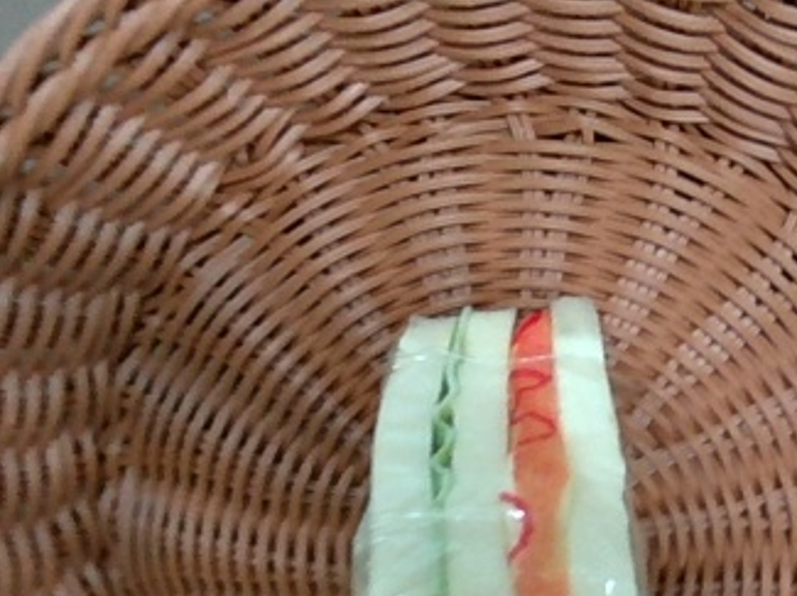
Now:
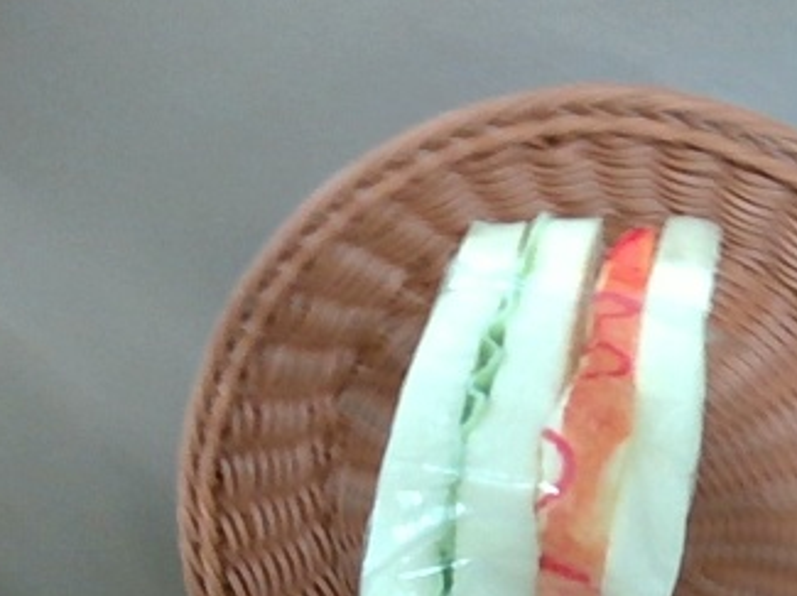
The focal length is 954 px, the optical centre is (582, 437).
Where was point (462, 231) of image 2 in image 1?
[309, 103]
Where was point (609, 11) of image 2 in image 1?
out of view
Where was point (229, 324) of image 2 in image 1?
out of view
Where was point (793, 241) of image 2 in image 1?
out of view
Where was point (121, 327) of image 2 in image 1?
out of view
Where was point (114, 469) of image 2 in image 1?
out of view
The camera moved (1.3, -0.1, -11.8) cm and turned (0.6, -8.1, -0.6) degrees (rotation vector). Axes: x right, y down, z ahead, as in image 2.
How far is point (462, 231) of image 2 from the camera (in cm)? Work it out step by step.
Match in image 1: (309, 103)
Lens distortion: small
Without the rotation = (309, 103) rotated by (-0.6, 8.1, 0.6) degrees = (454, 122)
Disparity in y = 122 − 231 = -109 px
Pixels from centre = 122 − 437 = -315 px
Depth = (focal length × move down − pixels from centre × move ahead) ÷ disparity = (954 × (-0.1) − (-315) × (-11.8)) ÷ (-109) = (-95.4 − 3717) ÷ (-109) = -3812.4 ÷ (-109) = 35.0 cm
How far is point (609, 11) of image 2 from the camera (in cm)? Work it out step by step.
Match in image 1: out of view, so can't triangulate
Estimated depth ≈ 35.0 cm
